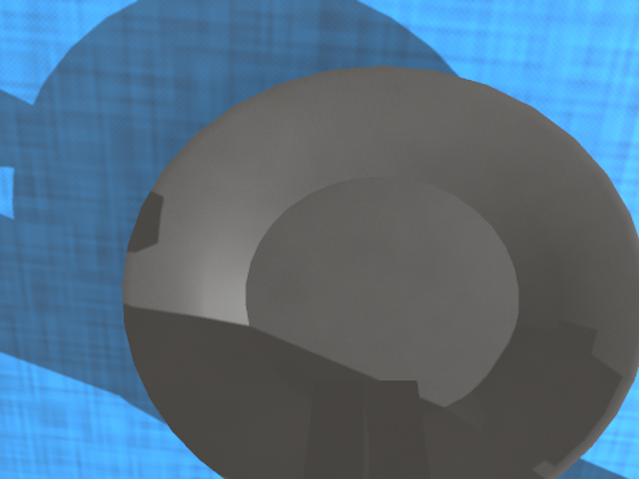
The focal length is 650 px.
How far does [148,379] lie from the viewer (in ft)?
0.72

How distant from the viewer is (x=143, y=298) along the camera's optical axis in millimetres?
211

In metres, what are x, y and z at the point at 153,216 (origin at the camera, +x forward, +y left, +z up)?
(0.198, 0.050, 0.007)

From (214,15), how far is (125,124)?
0.05m

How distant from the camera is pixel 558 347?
0.21 m

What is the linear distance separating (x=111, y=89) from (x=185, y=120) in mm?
25

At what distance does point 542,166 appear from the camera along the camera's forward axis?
0.18 meters

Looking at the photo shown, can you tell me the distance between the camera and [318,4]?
19.0cm

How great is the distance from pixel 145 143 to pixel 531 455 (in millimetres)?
168

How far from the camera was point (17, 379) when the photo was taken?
0.25 meters

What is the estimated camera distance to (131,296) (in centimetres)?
20.9

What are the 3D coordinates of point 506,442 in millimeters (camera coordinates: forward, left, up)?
(225, -66, -71)

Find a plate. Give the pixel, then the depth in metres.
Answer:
[386,276], 0.216 metres

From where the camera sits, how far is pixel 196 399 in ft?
0.75

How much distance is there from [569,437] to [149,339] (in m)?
0.14
